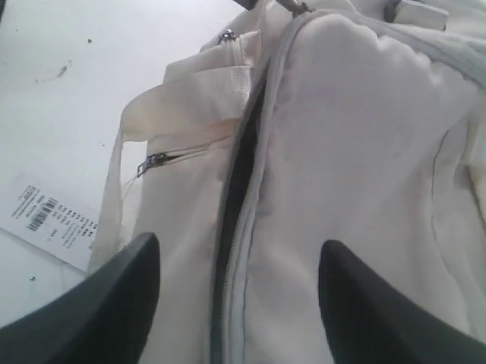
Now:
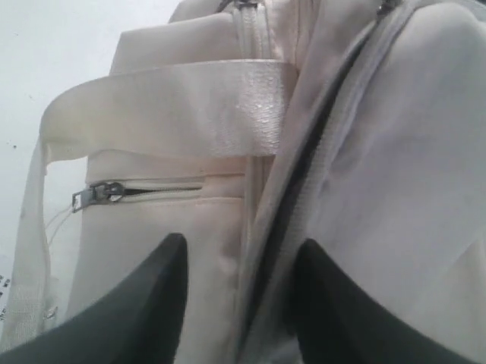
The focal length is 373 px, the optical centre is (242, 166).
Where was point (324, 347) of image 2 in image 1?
on the gripper
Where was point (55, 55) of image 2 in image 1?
[132, 89]
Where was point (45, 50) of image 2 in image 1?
[126, 86]
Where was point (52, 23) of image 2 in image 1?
[130, 70]
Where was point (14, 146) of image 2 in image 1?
[105, 144]
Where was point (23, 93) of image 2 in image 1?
[112, 112]
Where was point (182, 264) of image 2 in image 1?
on the gripper
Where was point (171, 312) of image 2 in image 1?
on the gripper
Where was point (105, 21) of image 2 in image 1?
[164, 67]
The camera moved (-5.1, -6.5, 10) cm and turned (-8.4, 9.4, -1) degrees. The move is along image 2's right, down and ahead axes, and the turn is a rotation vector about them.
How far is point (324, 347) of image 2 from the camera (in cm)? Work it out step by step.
In image 1: it moves with the camera, so can't triangulate
Estimated depth ≈ 8.3 cm
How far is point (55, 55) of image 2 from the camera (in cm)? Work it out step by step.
In image 1: (132, 89)
Lens distortion: small
Corrected for the turn = (132, 89) rotated by (8.4, -9.4, 1) degrees = (57, 20)
Disparity in y = 20 − 55 = -35 px
Pixels from centre = 20 − 166 = -146 px
Depth = (focal length × move down − pixels from centre × move ahead) ÷ disparity = (373 × (-6.5) − (-146) × 10) ÷ (-35) = (-2424.5 − (-1460)) ÷ (-35) = -964.5 ÷ (-35) = 27.6 cm
